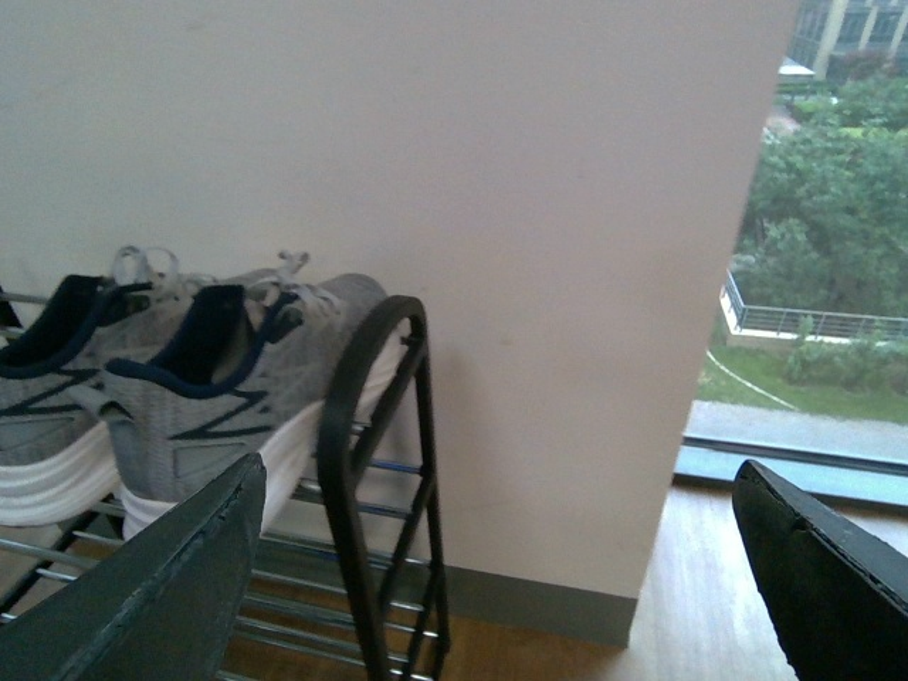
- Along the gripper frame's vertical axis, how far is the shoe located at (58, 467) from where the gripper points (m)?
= down by 0.18
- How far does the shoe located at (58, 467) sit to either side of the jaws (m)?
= left by 0.26
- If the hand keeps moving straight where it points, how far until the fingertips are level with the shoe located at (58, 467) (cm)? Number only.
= 19
